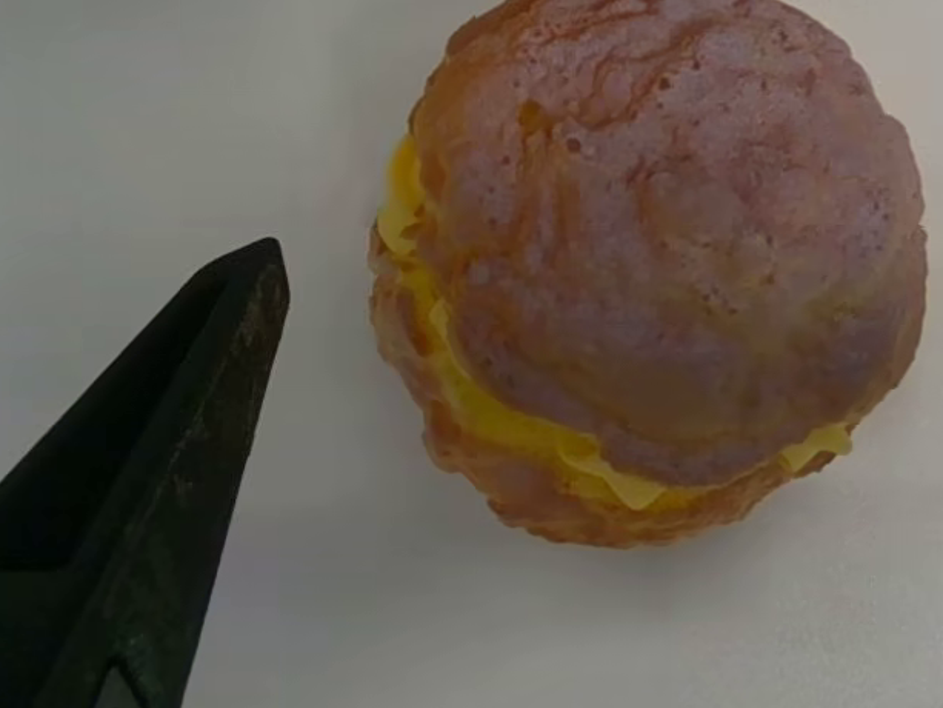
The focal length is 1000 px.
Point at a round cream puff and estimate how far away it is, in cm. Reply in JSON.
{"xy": [668, 230], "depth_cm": 10.5}
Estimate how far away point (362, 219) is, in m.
0.174
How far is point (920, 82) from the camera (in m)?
0.163
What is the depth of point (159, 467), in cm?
8.4
